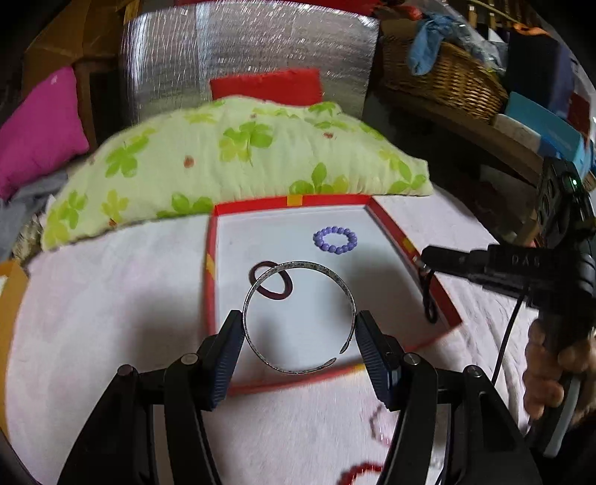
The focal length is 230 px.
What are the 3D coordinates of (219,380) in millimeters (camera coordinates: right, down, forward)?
(-29, 46, 72)

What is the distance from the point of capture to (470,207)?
70.7 cm

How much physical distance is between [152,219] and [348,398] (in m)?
0.386

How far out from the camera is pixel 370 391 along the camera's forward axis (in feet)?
0.594

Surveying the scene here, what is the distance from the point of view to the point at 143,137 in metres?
0.316

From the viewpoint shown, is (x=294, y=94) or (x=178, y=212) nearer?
(x=178, y=212)

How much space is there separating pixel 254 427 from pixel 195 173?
13.73 inches

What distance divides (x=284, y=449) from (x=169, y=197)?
36.4 centimetres

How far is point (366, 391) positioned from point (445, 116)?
731 mm

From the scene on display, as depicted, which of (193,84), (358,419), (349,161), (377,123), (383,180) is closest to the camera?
(358,419)

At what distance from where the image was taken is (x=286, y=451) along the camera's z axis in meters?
0.139

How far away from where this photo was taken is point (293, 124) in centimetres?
40.7

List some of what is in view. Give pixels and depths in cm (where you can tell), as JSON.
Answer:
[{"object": "foil-covered panel", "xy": [246, 56]}, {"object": "magenta cushion", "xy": [38, 126]}, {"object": "wicker basket", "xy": [447, 81]}, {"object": "leaf-print green pillow", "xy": [230, 150], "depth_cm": 34.2}, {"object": "soft pink-white blanket", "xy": [93, 299]}]

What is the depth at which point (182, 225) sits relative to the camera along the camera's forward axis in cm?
33.2

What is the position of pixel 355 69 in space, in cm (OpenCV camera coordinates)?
(23.4, -75.2, 67.5)

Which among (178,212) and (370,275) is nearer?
(370,275)

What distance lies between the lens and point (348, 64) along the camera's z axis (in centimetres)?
65.9

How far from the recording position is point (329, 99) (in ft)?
2.524
